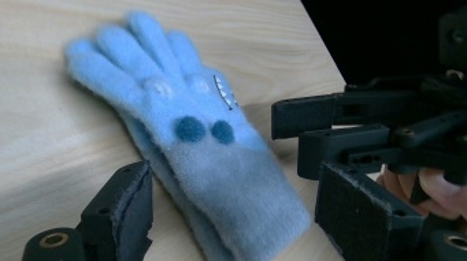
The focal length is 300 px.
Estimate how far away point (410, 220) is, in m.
0.065
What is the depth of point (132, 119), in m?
0.128
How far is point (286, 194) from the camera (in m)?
0.146
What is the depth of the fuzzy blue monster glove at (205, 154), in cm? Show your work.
True span ≈ 12.7 cm
Opposite edges: (111, 26), (279, 253)
Span in pixels = √((279 − 111)² + (253 − 26)²) = 282 px
Distance = focal length × true span / span in pixels = 300 × 12.7 / 282 = 13.5 cm
